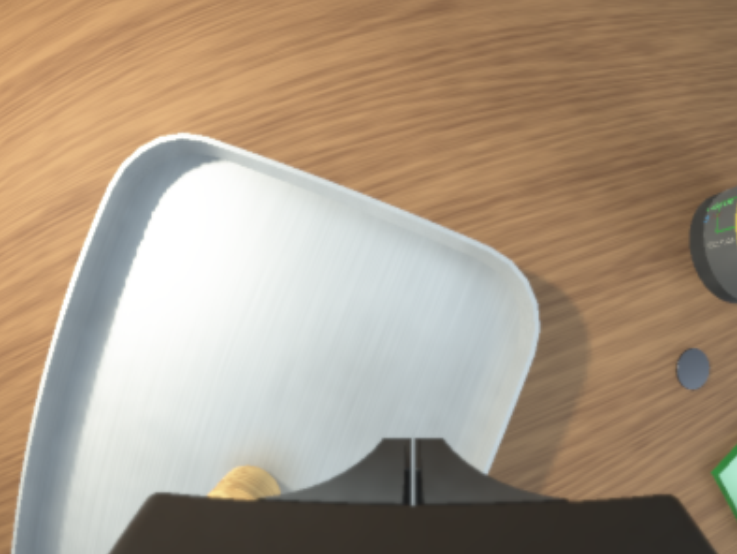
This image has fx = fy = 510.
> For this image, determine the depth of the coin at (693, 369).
The distance between the lens and the coin at (693, 369) is 25.0 cm.
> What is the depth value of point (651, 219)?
Point (651, 219) has a depth from the camera of 26.2 cm.
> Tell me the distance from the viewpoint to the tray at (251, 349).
Judging by eye, the tray at (251, 349) is 24.8 cm from the camera.
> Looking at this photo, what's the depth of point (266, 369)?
In this image, the depth of point (266, 369) is roughly 24.7 cm.
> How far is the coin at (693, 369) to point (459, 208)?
A straight line from the coin at (693, 369) to point (459, 208) would be 16.3 cm long.
